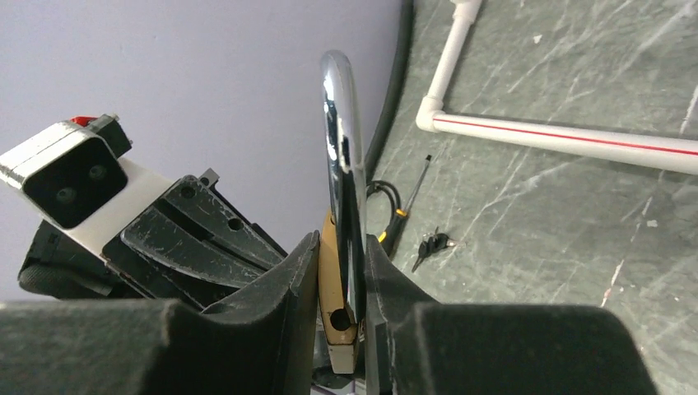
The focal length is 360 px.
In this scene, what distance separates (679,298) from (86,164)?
40.5 cm

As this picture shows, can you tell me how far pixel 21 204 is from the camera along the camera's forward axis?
56.9 cm

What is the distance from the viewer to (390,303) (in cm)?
7.7

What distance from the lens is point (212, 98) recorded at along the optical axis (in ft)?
2.038

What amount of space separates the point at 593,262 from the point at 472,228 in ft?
0.488

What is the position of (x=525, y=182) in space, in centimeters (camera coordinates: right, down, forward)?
(19.3, -1.5, 40.4)

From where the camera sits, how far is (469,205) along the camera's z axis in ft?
1.534

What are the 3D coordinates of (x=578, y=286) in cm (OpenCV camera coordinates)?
(20.8, 8.5, 33.1)

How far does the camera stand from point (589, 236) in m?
0.332

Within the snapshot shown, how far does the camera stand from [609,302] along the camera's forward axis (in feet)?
1.006

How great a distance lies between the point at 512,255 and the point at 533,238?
0.032 meters

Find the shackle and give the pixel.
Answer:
(342, 156)

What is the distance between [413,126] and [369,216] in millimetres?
183

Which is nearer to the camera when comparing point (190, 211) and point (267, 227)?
point (190, 211)

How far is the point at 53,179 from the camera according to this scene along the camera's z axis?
17.2 cm

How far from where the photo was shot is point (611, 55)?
0.353 metres

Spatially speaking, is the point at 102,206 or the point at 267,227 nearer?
the point at 102,206
